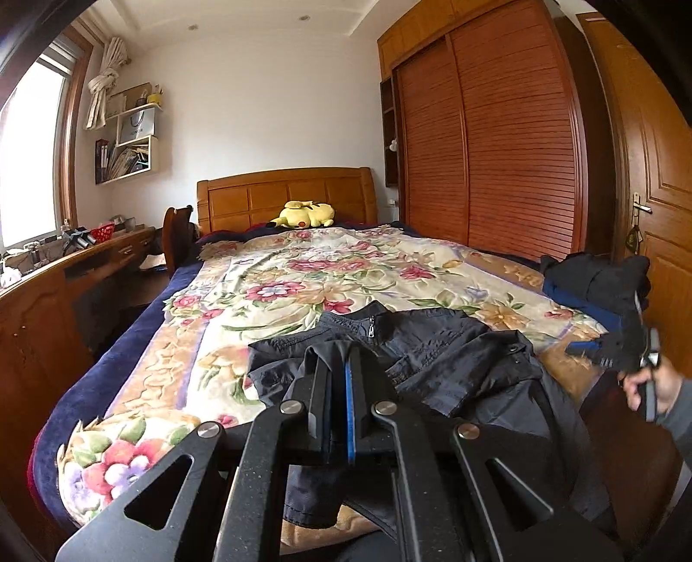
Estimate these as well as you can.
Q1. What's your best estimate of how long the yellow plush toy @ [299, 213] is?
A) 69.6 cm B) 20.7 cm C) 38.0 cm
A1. C

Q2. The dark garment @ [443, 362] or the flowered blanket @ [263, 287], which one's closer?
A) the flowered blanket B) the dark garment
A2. B

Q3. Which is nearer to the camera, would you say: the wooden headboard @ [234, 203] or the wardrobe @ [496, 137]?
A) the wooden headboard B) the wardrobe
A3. B

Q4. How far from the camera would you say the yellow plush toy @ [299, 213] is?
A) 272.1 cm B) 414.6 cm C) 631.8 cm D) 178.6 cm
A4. D

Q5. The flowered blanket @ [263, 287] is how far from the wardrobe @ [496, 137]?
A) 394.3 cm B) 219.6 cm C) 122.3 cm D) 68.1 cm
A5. C

